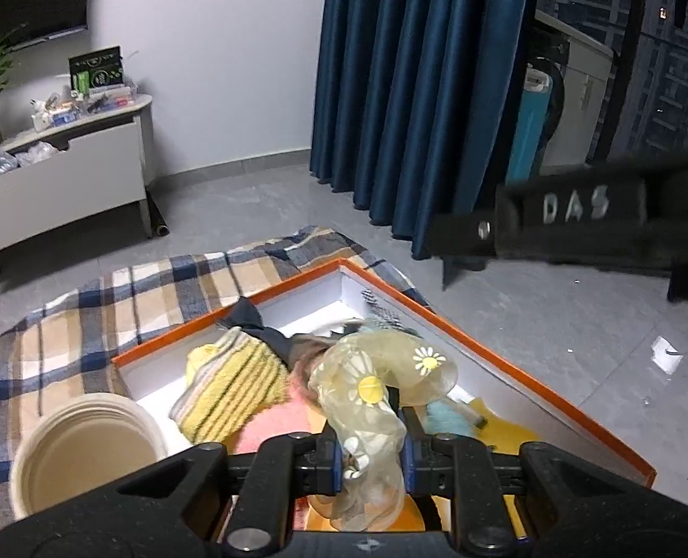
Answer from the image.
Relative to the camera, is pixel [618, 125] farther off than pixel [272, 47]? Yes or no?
Yes

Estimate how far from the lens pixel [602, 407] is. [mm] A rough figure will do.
~805 mm

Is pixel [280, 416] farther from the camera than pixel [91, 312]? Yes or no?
No

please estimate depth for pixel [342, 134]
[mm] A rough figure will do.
~1473 mm

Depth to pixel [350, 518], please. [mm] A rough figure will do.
~109 mm

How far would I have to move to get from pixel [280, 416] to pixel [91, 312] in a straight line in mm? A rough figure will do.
~272 mm

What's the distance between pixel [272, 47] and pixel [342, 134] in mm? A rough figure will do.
~495 mm

